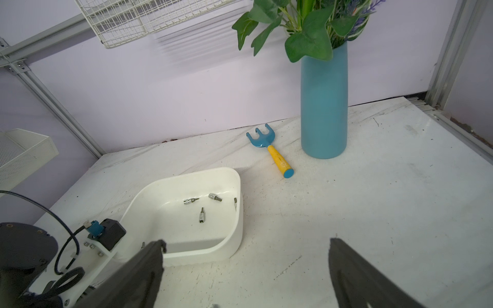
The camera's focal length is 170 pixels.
Operator: What left/right and up/down correction puts the blue vase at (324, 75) dead ahead of the jaws?
Robot: 13.4 centimetres to the right / 6.4 centimetres up.
Operator: Say how far the tool tip is from the yellow handle.
Robot: 29.3 centimetres.
Operator: how far is the blue vase in front of gripper along the direction its pointing
Robot: 25.2 centimetres.
